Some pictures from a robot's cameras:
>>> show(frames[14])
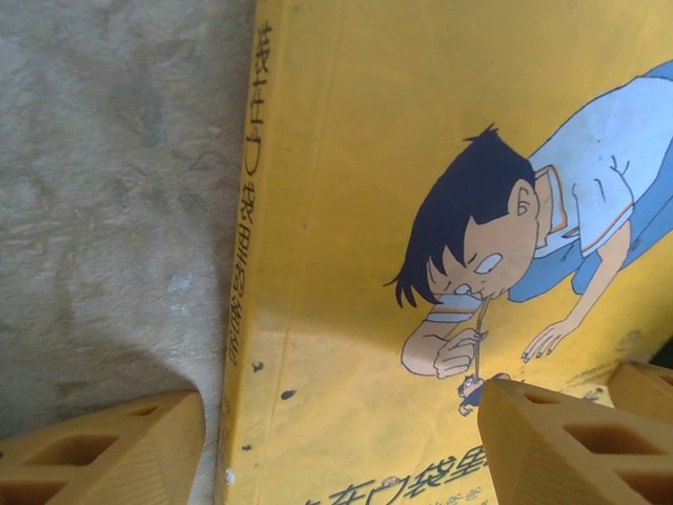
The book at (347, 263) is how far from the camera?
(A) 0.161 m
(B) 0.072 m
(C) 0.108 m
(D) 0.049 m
(B) 0.072 m

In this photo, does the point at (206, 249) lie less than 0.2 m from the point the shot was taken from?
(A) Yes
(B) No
(A) Yes

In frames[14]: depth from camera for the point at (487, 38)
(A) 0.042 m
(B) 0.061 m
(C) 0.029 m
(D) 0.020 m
(B) 0.061 m

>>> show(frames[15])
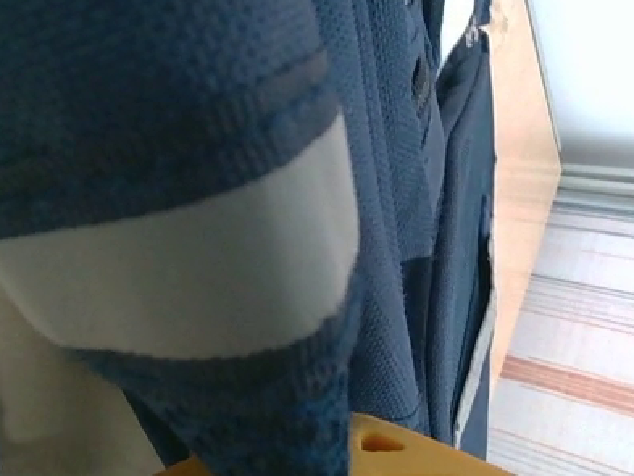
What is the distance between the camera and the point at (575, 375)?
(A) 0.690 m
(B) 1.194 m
(A) 0.690 m

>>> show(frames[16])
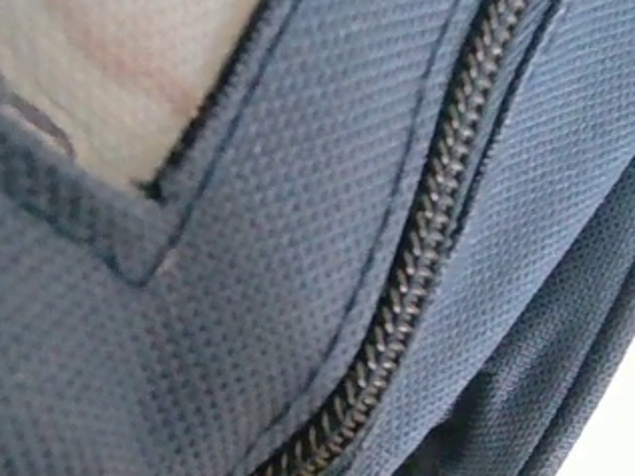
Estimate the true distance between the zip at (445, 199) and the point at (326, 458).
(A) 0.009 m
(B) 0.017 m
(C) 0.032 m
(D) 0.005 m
(C) 0.032 m

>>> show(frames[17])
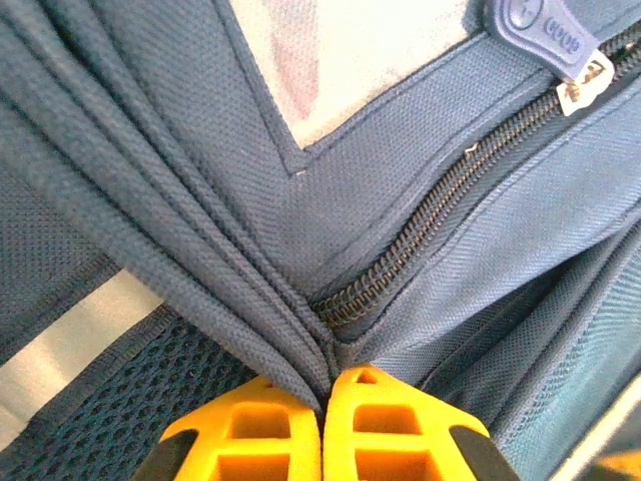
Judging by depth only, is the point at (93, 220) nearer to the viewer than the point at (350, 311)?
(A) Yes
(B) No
(A) Yes

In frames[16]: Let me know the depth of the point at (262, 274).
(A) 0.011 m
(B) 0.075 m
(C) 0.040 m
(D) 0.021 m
(B) 0.075 m

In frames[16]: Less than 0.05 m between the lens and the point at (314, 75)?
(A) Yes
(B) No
(B) No

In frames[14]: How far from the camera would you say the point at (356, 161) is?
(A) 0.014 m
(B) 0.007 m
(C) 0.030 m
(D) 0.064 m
(D) 0.064 m

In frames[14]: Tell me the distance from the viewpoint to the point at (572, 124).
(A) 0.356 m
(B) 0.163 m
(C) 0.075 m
(C) 0.075 m

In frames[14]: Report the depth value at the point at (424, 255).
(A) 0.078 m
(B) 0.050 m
(A) 0.078 m

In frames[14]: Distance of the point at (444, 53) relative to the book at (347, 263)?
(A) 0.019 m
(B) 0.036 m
(B) 0.036 m

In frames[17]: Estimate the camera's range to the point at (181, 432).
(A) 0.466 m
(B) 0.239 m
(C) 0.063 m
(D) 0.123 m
(C) 0.063 m

